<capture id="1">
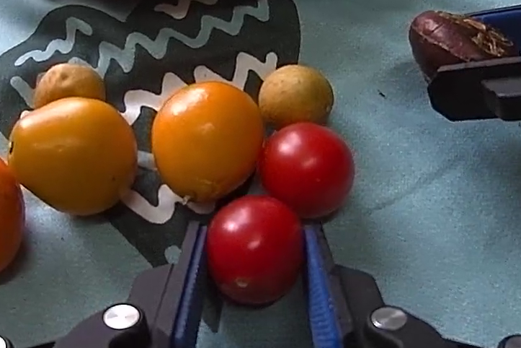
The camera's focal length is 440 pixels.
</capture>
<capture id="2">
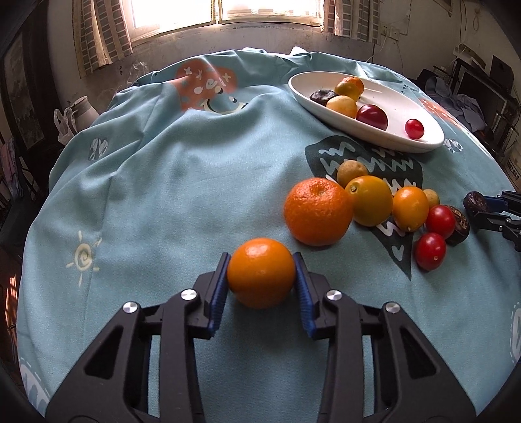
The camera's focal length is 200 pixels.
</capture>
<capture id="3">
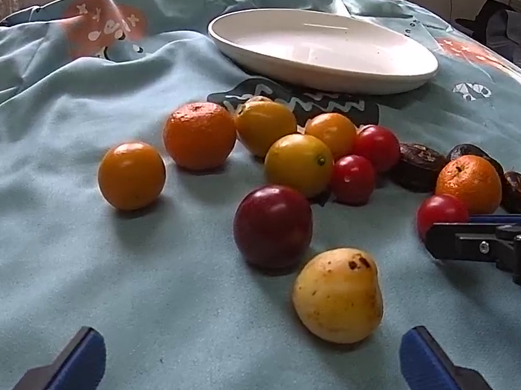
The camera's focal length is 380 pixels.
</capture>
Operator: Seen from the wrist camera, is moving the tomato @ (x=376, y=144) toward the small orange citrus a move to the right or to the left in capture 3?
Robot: left
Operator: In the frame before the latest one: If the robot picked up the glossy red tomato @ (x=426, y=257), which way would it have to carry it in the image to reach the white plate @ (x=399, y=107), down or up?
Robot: up
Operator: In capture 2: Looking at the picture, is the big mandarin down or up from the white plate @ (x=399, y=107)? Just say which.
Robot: down
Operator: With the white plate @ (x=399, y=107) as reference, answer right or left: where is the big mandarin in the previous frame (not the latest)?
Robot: left
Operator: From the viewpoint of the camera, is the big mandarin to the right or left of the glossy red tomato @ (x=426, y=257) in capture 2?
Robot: left
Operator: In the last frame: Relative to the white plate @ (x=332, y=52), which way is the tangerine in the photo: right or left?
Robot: left
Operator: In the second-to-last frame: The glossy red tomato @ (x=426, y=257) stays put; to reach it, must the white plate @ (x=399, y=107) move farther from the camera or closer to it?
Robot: closer
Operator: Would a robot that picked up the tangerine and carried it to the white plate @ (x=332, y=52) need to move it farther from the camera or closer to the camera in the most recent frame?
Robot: farther
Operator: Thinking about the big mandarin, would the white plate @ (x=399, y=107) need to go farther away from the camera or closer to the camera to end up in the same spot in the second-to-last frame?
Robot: closer
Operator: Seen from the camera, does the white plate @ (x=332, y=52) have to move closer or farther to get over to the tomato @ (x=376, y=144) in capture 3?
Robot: closer
